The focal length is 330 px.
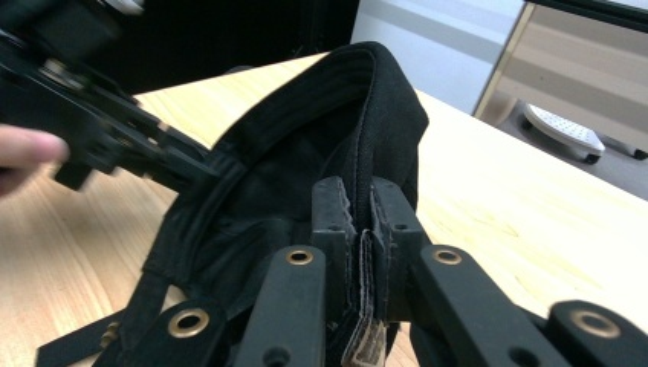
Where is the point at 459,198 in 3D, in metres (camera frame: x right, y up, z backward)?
(0.139, -0.015, -0.339)

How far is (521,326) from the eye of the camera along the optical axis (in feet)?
0.170

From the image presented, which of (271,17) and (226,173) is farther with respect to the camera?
(271,17)

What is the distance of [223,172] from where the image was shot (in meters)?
0.235

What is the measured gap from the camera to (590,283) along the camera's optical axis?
0.276 m

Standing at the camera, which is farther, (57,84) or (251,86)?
(251,86)

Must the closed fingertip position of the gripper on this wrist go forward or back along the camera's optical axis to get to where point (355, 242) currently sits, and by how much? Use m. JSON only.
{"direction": "back", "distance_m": 0.022}

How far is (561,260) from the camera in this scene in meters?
0.291

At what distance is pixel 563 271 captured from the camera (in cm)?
28.2

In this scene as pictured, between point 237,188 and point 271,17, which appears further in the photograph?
point 271,17

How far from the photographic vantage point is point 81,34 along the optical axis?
186 millimetres

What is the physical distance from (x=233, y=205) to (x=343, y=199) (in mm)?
155

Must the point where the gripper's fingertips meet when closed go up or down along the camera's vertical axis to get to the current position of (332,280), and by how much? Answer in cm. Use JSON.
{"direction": "down", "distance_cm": 1.7}

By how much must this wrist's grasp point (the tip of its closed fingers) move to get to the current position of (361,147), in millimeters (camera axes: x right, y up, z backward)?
(5, 20, -10)

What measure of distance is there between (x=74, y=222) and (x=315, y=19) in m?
1.289

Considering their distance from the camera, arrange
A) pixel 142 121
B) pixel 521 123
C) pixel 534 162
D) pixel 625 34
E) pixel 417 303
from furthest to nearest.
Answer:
pixel 521 123
pixel 625 34
pixel 534 162
pixel 142 121
pixel 417 303

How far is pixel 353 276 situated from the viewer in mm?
88

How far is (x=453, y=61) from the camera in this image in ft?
4.382

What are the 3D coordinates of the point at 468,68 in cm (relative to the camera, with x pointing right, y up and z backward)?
(57.5, 45.6, -131.1)

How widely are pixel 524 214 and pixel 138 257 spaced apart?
349 millimetres

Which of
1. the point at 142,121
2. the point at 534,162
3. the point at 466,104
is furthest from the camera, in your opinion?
the point at 466,104

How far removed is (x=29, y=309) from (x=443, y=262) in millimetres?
249

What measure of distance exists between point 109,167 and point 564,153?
1.875 meters

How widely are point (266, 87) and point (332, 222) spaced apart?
41.4 cm

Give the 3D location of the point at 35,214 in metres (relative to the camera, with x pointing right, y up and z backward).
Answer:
(-0.221, -0.024, -0.253)

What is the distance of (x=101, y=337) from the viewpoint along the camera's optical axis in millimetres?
188

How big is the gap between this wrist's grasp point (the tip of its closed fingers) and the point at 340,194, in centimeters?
0.8
